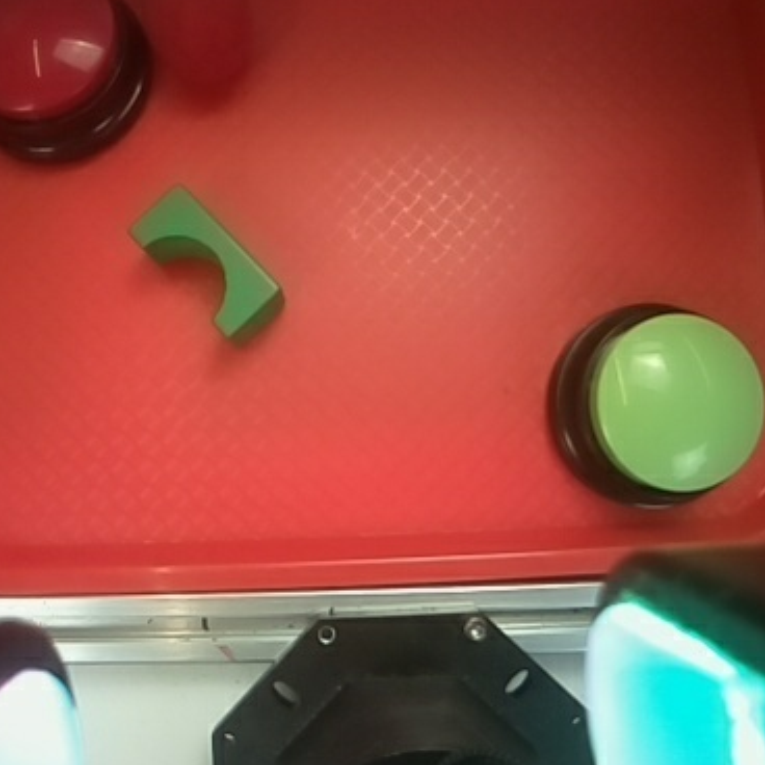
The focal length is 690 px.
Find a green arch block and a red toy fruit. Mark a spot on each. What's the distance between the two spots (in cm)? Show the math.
Green arch block: pixel (215, 252), depth ≈ 27.8 cm
Red toy fruit: pixel (202, 17), depth ≈ 27.9 cm
Gap across the image ≈ 10.0 cm
Depth gap = 27.9 - 27.8 = 0.1 cm
Straight-line distance = √(gap across the image² + depth gap²) = √(10.0² + 0.1²) = 10.0 cm
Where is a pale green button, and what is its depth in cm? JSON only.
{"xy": [670, 404], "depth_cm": 26.2}
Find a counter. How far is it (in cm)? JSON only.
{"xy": [146, 709], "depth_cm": 28.9}
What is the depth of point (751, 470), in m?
0.297
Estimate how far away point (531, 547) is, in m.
0.288
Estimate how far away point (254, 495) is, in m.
0.296
